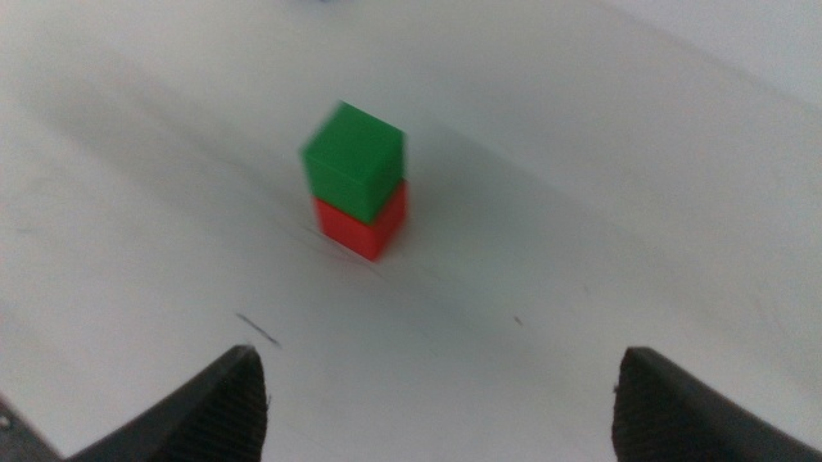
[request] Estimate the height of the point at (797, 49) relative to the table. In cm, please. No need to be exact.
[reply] 5 cm
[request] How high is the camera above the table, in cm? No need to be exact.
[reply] 40 cm
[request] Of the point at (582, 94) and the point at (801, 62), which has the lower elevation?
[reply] The point at (582, 94)
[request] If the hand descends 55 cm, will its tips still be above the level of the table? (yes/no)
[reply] No
